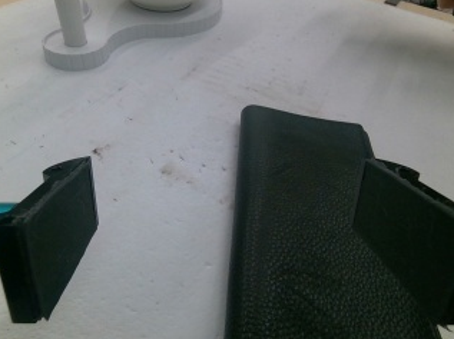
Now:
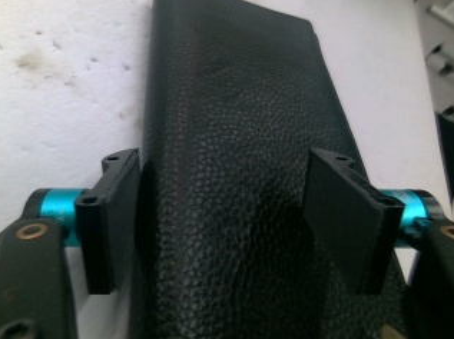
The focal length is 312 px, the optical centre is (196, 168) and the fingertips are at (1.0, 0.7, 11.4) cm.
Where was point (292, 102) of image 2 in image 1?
[340, 190]
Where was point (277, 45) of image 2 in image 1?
[330, 147]
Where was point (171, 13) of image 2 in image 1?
[251, 132]
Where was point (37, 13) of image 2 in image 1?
[170, 139]
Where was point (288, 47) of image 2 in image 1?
[340, 149]
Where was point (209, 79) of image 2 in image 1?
[277, 178]
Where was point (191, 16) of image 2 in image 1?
[265, 133]
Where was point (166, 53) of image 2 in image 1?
[248, 161]
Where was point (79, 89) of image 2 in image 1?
[195, 185]
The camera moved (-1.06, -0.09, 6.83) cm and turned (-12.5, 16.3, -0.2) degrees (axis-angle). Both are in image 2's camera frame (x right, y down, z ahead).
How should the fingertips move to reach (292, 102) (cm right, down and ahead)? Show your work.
In image 1: (340, 190)
Lens distortion: small
Corrected for the turn = (340, 190) rotated by (12.5, -16.3, 0.2) degrees = (243, 122)
Parallax in x = 243 - 292 = -49 px
Pixels from centre = 243 - 196 = 47 px
Depth = (focal length · move right - pixels from centre · move ahead) / parallax = (312 · (-1.06) - 47 · 6.83) / (-49) = (-330.72 - 321.01) / (-49) = -651.73 / (-49) = 13.3 cm
Right of the camera = (x - centre x) · depth / focal length = (292 - 196) · 13.3 / 312 = 4.1 cm
Down from the camera = (y - centre y) · depth / focal length = (102 - 168) · 13.3 / 312 = -2.8 cm
Offset = (right, down, depth) - fingertips = (4.1, -2.8, 13.3) - (1.0, 0.7, 11.4) = (3.1, -3.5, 1.9) cm
Would closing now pinch that exact spot? no
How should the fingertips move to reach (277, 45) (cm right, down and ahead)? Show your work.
In image 1: (330, 147)
Lens distortion: small
Corrected for the turn = (330, 147) rotated by (12.5, -16.3, 0.2) degrees = (237, 81)
Parallax in x = 237 - 277 = -40 px
Pixels from centre = 237 - 196 = 41 px
Depth = (focal length · move right - pixels from centre · move ahead) / parallax = (312 · (-1.06) - 41 · 6.83) / (-40) = (-330.72 - 280.03) / (-40) = -610.75 / (-40) = 15.3 cm
Right of the camera = (x - centre x) · depth / focal length = (277 - 196) · 15.3 / 312 = 4.0 cm
Down from the camera = (y - centre y) · depth / focal length = (45 - 168) · 15.3 / 312 = -6.0 cm
Offset = (right, down, depth) - fingertips = (4.0, -6.0, 15.3) - (1.0, 0.7, 11.4) = (3.0, -6.7, 3.9) cm
Would closing now pinch that exact spot? no
